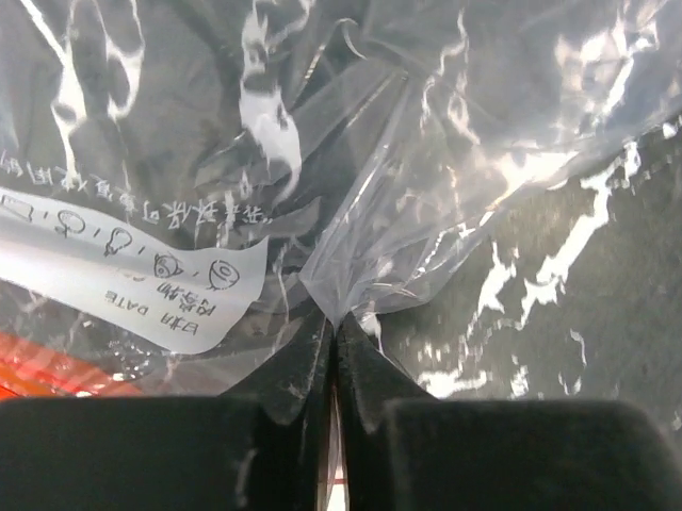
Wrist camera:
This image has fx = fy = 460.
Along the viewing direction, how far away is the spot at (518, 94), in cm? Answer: about 13.3cm
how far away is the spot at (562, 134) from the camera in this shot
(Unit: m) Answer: about 0.135m
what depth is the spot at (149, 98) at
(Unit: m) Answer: about 0.139m
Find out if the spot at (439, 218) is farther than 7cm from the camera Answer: yep
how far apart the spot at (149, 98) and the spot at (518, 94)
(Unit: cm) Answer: about 10.9cm
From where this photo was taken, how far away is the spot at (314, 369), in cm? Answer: about 9.2cm
